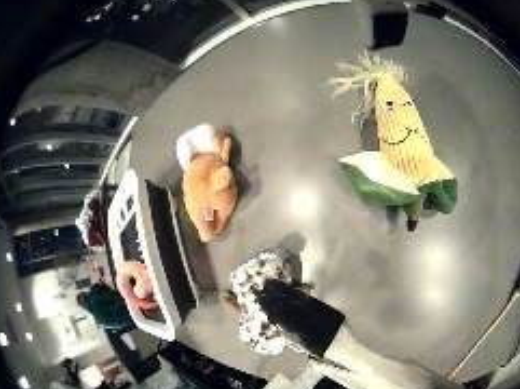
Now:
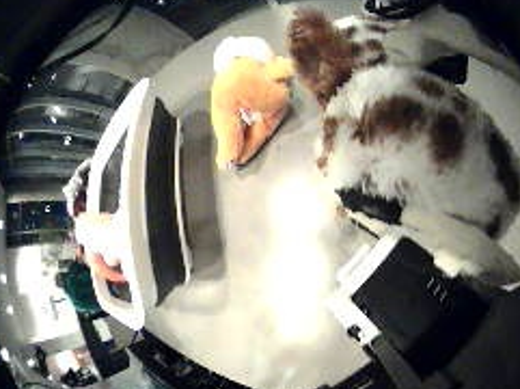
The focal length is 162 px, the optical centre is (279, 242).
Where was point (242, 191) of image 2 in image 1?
[223, 248]
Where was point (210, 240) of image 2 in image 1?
[208, 281]
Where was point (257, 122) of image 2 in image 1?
[218, 209]
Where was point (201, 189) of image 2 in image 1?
[197, 245]
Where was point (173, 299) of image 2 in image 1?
[191, 316]
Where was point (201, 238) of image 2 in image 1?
[202, 279]
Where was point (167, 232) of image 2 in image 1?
[180, 280]
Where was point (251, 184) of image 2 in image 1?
[226, 246]
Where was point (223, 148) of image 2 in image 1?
[200, 229]
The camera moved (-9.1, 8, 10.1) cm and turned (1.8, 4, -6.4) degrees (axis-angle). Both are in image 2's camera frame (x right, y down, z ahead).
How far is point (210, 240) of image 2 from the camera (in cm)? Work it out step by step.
Match in image 1: (208, 281)
Lens distortion: small
Corrected for the turn = (208, 281) rotated by (-1.8, -4, 6.4) degrees = (189, 279)
Shift in y = 279 − 240 = 39 px
Pixels from centre = 279 − 242 = 37 px
Depth = (focal length × move down − pixels from centre × move ahead) ÷ shift = (162 × 8 − 37 × 10.1) ÷ 39 = (1296 − 373.7) ÷ 39 = 922.3 ÷ 39 = 23.6 cm
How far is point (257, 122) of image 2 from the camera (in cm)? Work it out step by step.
Match in image 1: (218, 209)
Lens distortion: too large to triangulate
Estimated depth ≈ 16.0 cm
